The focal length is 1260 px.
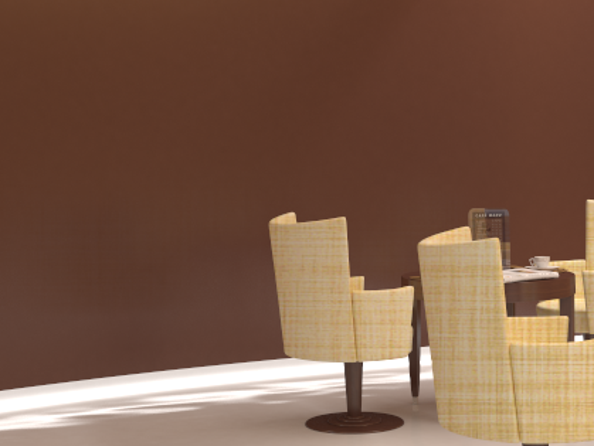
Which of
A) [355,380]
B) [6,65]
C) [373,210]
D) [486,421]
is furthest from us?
[373,210]

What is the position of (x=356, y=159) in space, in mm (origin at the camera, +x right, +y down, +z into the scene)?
(365, -392, 7672)

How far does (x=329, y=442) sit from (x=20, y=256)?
2065 mm

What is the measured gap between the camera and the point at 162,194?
23.5 ft

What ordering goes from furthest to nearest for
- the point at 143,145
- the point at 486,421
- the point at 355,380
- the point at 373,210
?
1. the point at 373,210
2. the point at 143,145
3. the point at 355,380
4. the point at 486,421

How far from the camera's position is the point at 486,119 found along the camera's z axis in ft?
26.1

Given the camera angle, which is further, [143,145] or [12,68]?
[143,145]

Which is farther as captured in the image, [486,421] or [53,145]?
[53,145]

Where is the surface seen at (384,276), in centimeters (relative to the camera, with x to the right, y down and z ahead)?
(54, 33, 777)

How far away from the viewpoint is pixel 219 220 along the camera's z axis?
24.1 ft

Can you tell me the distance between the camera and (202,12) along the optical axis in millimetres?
7243

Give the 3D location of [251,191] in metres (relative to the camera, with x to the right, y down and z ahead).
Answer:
(-0.27, -0.19, 7.42)

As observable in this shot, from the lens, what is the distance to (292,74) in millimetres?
7498

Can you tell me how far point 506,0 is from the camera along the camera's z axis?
796cm

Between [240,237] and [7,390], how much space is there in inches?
61.6

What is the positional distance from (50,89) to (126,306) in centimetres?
128

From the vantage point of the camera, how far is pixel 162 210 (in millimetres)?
7178

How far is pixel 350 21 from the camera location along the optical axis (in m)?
7.62

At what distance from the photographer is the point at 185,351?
286 inches

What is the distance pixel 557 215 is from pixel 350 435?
2.83m

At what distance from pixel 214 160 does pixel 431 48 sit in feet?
5.21

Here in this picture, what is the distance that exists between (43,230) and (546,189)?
3.25 metres

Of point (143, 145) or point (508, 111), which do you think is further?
point (508, 111)
